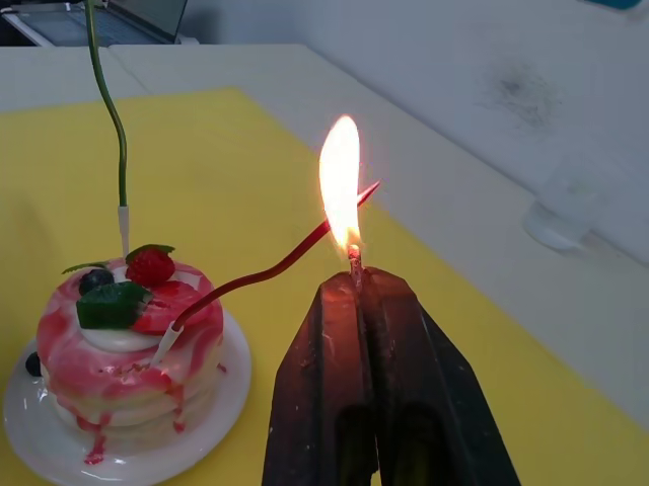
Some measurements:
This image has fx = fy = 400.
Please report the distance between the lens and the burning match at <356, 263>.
9 centimetres or so.

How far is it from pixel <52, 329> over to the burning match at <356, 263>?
They're about 14 centimetres apart.

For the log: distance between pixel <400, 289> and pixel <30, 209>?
The distance is about 32 centimetres.

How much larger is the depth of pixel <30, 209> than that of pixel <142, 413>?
The gap is 13 centimetres.

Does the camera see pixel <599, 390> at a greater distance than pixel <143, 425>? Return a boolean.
True

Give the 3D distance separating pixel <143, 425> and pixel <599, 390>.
Best guess: 33 centimetres.

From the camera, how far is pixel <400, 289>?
Looks like 8 centimetres.

